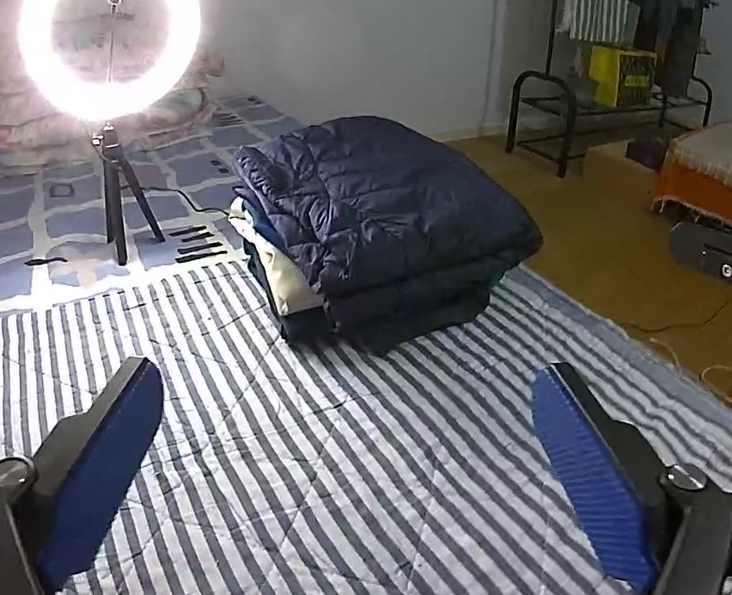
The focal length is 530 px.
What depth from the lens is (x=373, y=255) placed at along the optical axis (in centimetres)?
56.6

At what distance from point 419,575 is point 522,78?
91.22 inches

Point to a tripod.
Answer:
(109, 24)

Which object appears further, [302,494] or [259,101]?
[259,101]

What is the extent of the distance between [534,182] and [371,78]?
83.9cm

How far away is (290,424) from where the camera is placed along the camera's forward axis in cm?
54.4

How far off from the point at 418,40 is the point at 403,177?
158.5 centimetres

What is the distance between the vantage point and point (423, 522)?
1.472 feet

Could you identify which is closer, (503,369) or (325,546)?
(325,546)

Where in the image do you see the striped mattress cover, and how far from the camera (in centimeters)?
[305,540], 42.8 centimeters

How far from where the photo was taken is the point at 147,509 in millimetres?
434

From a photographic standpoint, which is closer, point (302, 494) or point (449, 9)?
point (302, 494)

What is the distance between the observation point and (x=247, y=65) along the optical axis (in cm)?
166.8

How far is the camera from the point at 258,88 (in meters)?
1.73

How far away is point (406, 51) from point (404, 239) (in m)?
1.69

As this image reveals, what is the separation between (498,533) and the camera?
438 mm

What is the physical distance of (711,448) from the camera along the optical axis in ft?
1.65

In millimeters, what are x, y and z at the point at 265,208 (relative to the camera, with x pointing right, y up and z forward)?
(-123, 108, 630)

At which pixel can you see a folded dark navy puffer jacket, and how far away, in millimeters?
[384,205], 635 millimeters

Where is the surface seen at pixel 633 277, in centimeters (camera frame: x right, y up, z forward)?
(89.4, 4.2, 160.7)
